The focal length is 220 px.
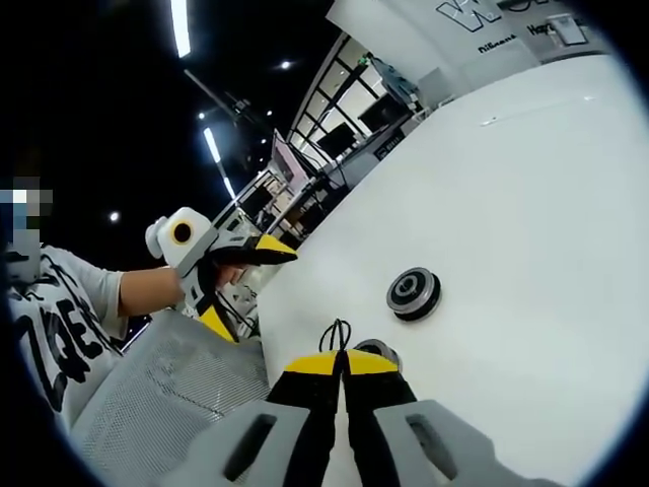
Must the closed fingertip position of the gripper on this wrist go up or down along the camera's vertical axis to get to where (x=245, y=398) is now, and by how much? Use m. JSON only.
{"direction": "down", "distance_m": 0.112}

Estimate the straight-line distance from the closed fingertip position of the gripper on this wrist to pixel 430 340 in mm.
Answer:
62

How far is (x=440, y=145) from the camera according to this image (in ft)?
1.320

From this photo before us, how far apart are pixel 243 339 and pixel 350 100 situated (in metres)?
4.023

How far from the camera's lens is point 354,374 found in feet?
0.259

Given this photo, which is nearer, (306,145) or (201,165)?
(201,165)

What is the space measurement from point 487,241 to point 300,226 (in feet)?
11.553

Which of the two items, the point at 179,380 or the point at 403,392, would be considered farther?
the point at 179,380

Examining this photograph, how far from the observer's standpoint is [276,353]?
0.267 m

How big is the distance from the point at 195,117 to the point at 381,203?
127.29 inches

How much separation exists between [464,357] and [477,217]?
13.5cm

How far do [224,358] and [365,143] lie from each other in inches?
91.16

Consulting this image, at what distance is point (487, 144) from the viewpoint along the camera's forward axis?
247mm

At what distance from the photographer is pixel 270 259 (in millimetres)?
223

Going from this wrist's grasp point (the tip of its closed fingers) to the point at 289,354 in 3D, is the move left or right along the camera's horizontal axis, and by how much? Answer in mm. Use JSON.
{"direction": "left", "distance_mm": 59}

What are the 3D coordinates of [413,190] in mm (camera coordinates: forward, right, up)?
(338, 134, 100)

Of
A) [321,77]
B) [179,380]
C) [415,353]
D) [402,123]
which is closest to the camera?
[415,353]

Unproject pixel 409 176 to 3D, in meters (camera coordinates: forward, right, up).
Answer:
(0.407, 0.155, 0.151)

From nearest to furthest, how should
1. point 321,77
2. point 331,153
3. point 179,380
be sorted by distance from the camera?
point 179,380, point 331,153, point 321,77

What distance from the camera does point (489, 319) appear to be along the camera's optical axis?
4.04 inches

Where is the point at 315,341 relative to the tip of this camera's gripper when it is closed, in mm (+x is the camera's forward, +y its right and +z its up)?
(101, -24, -42)

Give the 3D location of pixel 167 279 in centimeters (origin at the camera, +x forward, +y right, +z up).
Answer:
(26.3, -26.2, -4.8)

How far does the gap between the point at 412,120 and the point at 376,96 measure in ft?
4.763

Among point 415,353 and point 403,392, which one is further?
point 415,353

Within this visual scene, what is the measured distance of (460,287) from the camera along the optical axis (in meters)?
0.139

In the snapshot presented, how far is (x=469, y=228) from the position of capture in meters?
0.174

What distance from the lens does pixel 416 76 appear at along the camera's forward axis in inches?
63.81
